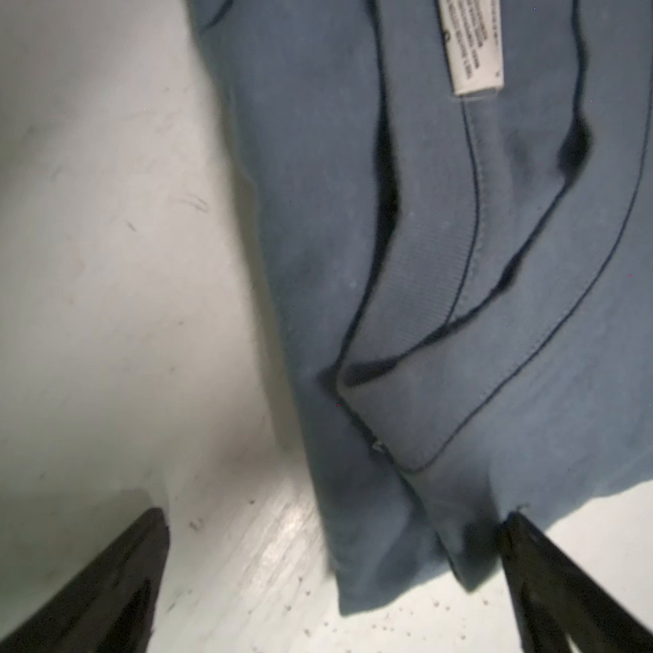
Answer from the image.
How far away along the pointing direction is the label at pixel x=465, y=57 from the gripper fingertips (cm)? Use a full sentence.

The fingertips would draw even with the label at pixel x=465, y=57 after a forward move of 4.3 centimeters.

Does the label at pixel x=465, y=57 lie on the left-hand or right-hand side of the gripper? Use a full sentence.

Relative to the end effector, the label at pixel x=465, y=57 falls on the right.

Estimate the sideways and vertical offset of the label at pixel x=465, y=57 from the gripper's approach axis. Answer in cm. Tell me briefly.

The gripper should go 3.0 centimeters right and 10.1 centimeters up.

